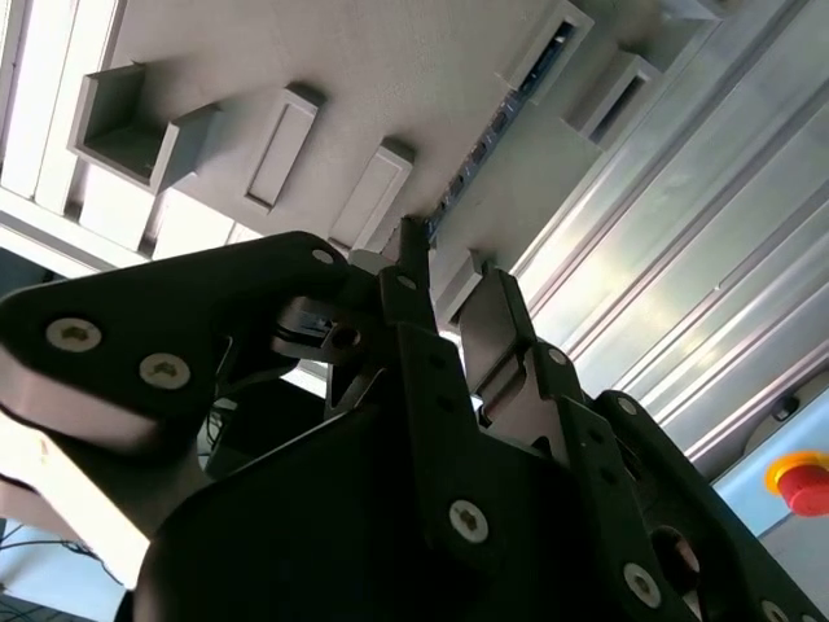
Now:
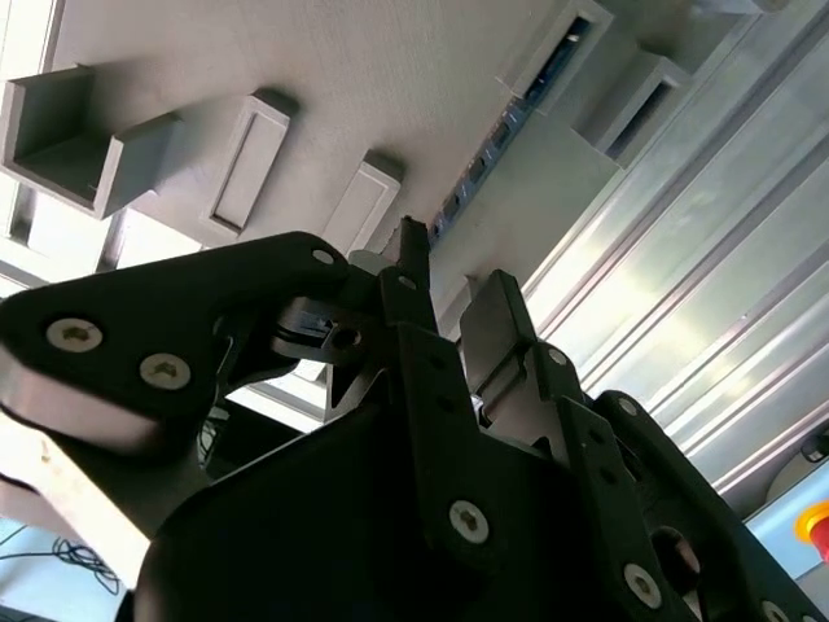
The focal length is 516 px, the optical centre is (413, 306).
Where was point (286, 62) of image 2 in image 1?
[314, 60]
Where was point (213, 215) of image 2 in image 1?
[247, 194]
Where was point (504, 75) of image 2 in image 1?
[502, 71]
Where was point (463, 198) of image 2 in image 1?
[466, 178]
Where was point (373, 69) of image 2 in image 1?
[389, 66]
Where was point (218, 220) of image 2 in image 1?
[251, 198]
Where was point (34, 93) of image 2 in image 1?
[103, 86]
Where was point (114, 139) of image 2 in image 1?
[171, 124]
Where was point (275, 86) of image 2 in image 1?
[305, 80]
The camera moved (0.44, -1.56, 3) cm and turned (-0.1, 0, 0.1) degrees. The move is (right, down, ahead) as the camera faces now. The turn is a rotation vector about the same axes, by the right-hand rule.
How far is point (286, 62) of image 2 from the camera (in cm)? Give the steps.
Same point in image 1: (314, 60)
Lens distortion: small
With the camera's turn undone = (314, 60) rotated by (0.1, 0, -0.1) degrees = (313, 59)
Disparity in x = 313 − 286 = 27 px
Pixels from centre = 313 − 413 = -100 px
Depth = (focal length × move right − pixels from centre × move ahead) / disparity = (516 × 0.44 − (-100) × 3) / 27 = (227.04 − (-300)) / 27 = 527.04 / 27 = 19.5 cm
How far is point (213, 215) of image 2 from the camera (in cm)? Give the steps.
Same point in image 1: (247, 194)
Lens distortion: small
With the camera's turn undone = (247, 194) rotated by (0.1, 0, -0.1) degrees = (247, 193)
Disparity in x = 247 − 213 = 34 px
Pixels from centre = 247 − 413 = -166 px
Depth = (focal length × move right − pixels from centre × move ahead) / disparity = (516 × 0.44 − (-166) × 3) / 34 = (227.04 − (-498)) / 34 = 725.04 / 34 = 21.3 cm
